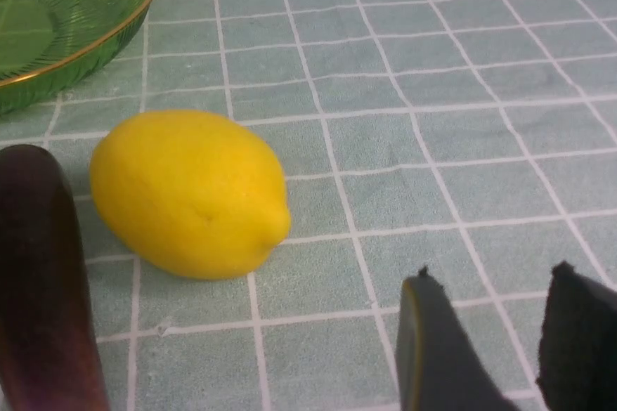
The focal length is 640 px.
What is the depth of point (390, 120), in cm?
34.2
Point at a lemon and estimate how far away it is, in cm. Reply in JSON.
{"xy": [190, 197], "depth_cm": 23.2}
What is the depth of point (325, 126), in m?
0.342
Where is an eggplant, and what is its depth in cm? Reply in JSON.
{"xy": [24, 237], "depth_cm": 22.2}
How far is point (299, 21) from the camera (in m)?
0.419
